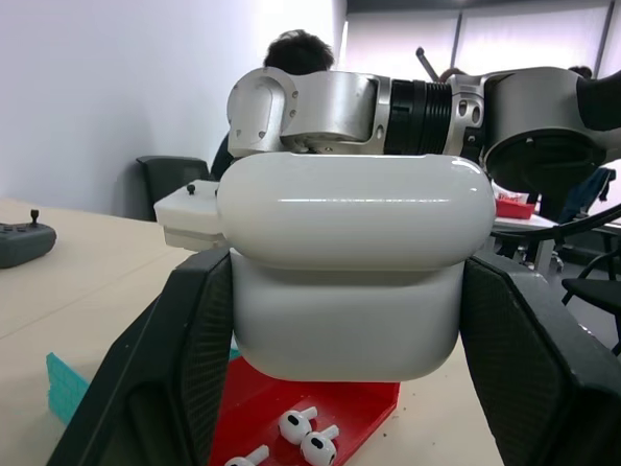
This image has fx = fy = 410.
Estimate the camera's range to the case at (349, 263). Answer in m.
0.079 meters
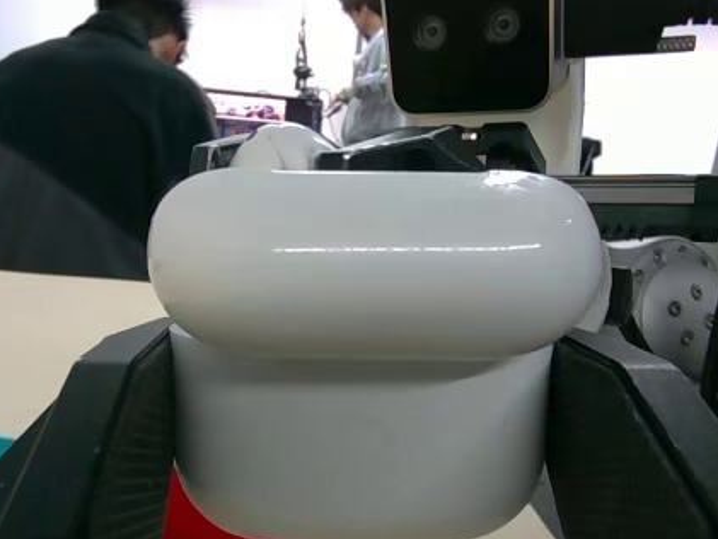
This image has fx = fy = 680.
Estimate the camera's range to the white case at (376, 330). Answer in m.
0.077 meters
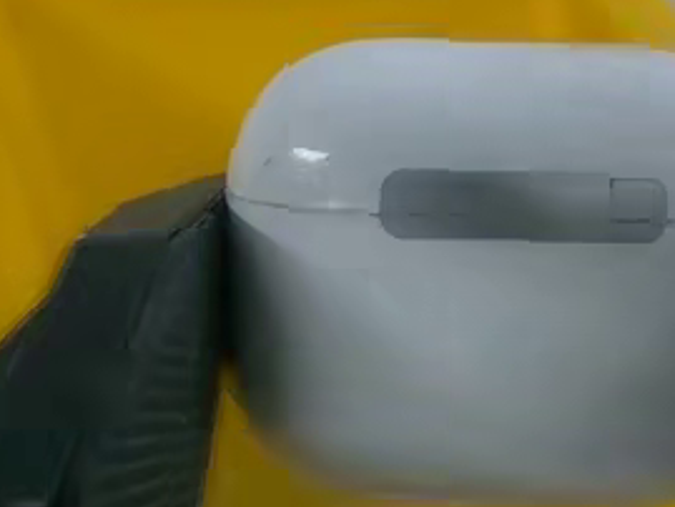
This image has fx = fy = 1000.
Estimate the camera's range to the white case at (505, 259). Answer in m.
0.085 meters
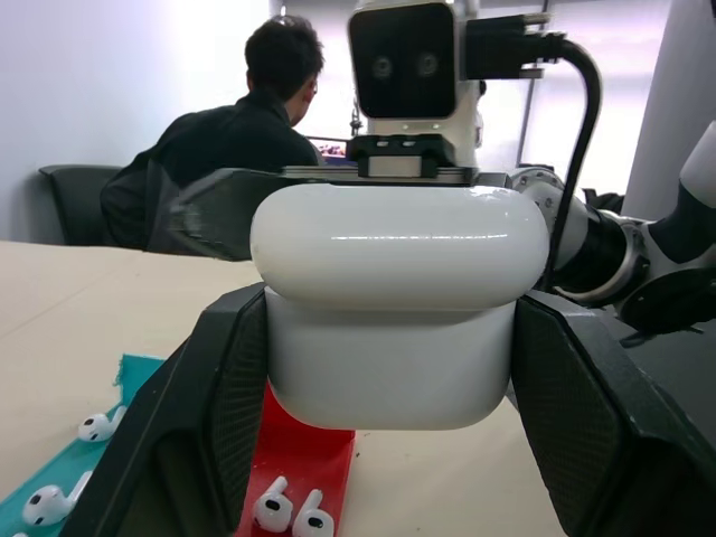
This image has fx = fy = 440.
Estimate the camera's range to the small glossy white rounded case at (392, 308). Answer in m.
0.081 meters
